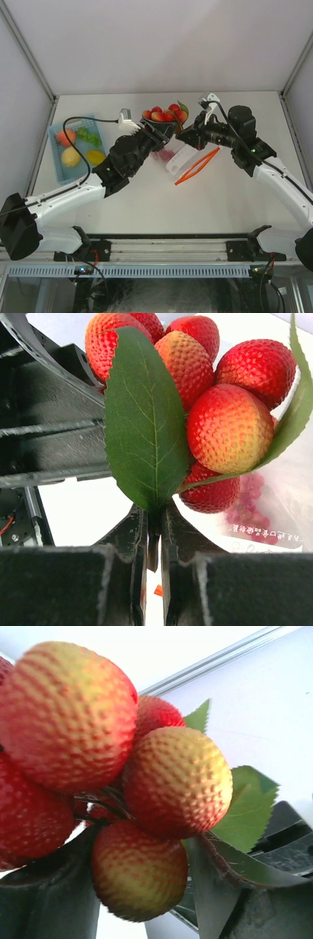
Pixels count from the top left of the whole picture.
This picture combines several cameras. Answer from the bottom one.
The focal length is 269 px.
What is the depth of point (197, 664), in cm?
75.4
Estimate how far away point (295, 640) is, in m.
0.68
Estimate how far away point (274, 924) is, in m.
0.06
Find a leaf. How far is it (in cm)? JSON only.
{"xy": [242, 809], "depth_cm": 13.7}
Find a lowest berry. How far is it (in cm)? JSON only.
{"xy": [139, 871], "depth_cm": 9.1}
